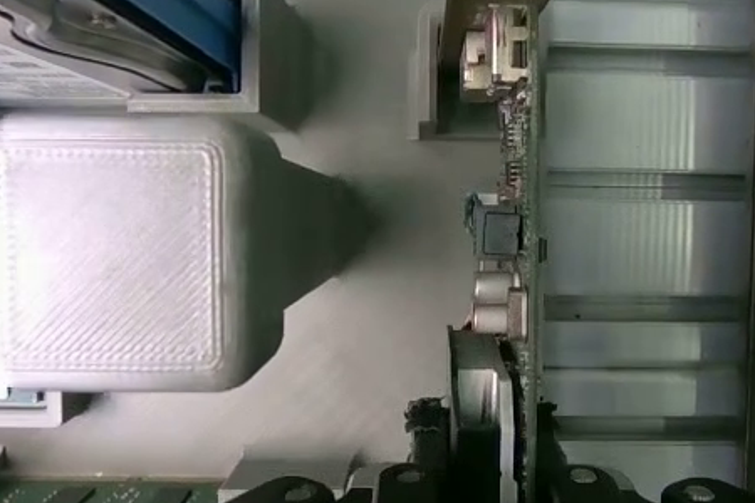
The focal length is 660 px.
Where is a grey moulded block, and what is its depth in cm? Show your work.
Pixel: (109, 259)
Opposite edges: (173, 118), (173, 391)
Size in pixels = 391 - 118 = 273 px
Physical size ≈ 2.8 cm
Distance from the camera = focal length × physical size / size in pixels = 660 × 2.8 / 273 = 6.8 cm
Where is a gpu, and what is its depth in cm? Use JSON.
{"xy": [515, 262], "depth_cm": 14.2}
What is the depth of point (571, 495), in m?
0.104
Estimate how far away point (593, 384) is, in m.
0.214
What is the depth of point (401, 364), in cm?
20.8
